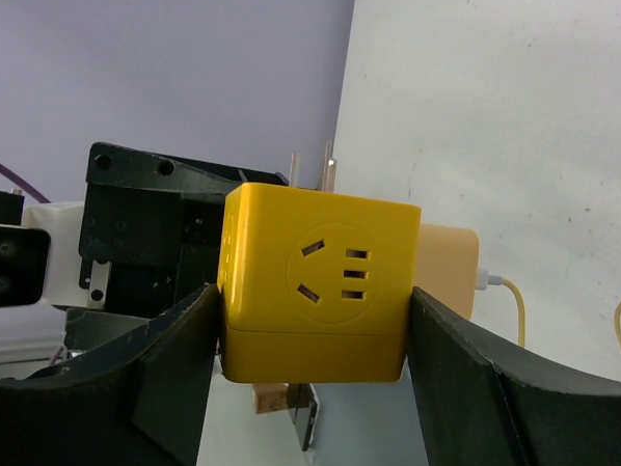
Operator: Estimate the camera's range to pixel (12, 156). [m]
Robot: 0.614 metres.
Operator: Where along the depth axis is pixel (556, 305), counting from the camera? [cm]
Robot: 31.1 centimetres.
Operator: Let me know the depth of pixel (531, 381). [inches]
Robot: 2.4 inches.
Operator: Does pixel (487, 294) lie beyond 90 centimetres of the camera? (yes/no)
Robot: No.
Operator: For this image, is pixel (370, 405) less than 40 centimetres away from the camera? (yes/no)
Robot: No.
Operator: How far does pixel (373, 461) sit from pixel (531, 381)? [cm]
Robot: 64.5 centimetres.
